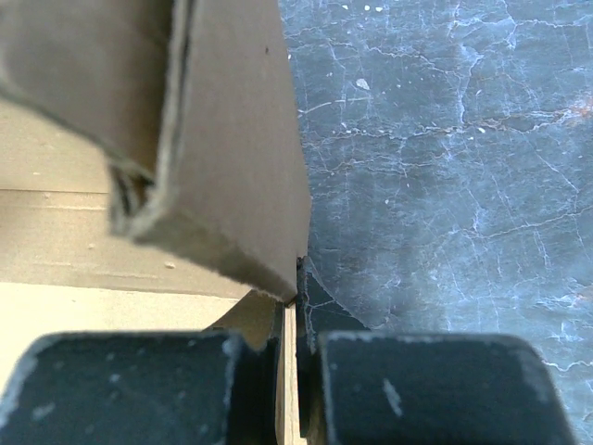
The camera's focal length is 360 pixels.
Q: Is distance camera to pixel (369, 280) smaller than 50 cm? Write 1 for yes and 0 for no.
A: 1
Q: Is distance camera to pixel (328, 33) smaller than 10 cm? Write 1 for yes and 0 for no.
A: 0
Q: Is distance camera to pixel (410, 70) smaller than 30 cm? Write 1 for yes and 0 for no.
A: 1
